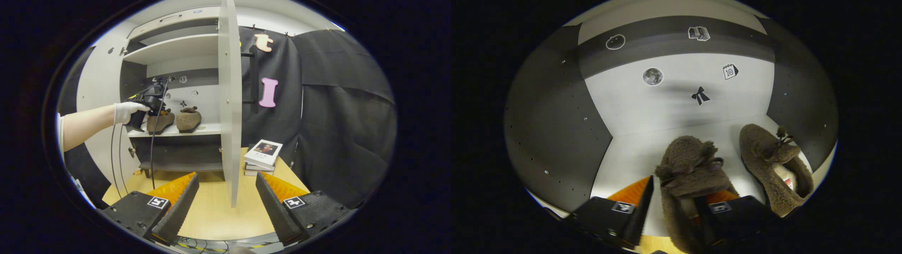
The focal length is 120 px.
Checking: how far is the spot at pixel (258,204) from my camera right now? No need to be exact.
Around 15in
How far would I have to move to get from the spot at pixel (244,88) to the spot at pixel (236,208) in a straight line? No need to be exact.
Around 37in
In this picture, how far from the camera is the spot at pixel (246,132)? No need to be exact.
Around 40in
I need to know which is nearer the camera, the spot at pixel (236,208) or the spot at pixel (191,56).
The spot at pixel (236,208)
Distance of the spot at pixel (194,160) from the lens? No need to be exact.
Around 21in
What's the depth to the spot at pixel (132,136)? No need to be exact.
Around 16in
